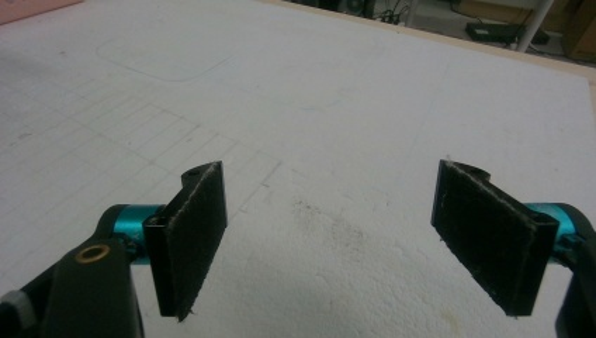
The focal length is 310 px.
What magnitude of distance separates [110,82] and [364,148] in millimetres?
244

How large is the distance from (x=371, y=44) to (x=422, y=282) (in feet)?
0.910

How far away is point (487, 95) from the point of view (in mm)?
278

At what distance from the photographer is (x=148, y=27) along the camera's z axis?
377 millimetres

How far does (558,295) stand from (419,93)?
0.183 meters

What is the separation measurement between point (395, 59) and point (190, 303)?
31.5cm

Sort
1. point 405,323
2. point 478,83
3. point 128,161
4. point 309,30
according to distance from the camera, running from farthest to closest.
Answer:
point 309,30
point 478,83
point 128,161
point 405,323

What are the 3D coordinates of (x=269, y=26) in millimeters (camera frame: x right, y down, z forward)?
(-36, -178, 382)

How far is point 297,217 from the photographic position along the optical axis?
18.3 cm

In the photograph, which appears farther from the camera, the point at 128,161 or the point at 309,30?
the point at 309,30

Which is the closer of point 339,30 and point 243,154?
point 243,154

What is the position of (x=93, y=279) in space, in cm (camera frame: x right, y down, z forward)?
(-3.6, 2.0, 5.3)

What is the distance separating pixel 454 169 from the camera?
8.9 centimetres

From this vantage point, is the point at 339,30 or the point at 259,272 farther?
the point at 339,30

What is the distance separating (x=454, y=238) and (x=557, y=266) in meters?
0.123

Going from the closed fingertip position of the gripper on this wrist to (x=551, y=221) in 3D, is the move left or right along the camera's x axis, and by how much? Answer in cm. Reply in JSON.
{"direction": "right", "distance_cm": 4.4}

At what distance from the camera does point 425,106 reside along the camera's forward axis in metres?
0.264

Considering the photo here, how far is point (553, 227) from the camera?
0.205 ft

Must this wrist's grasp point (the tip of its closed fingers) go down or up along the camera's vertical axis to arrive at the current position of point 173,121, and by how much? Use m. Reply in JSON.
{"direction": "up", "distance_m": 0.044}

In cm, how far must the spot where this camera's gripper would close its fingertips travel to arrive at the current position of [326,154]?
11.1

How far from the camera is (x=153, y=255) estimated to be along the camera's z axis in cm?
6.6

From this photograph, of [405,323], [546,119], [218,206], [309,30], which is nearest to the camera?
[218,206]

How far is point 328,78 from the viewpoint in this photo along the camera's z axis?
294 millimetres

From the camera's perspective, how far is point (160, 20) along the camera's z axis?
39.4 cm

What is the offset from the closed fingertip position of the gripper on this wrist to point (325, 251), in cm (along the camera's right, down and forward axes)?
(0.6, 3.9, 5.5)

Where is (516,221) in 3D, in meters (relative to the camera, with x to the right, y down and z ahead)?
(0.048, 0.012, 0.067)

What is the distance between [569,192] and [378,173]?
0.408 ft
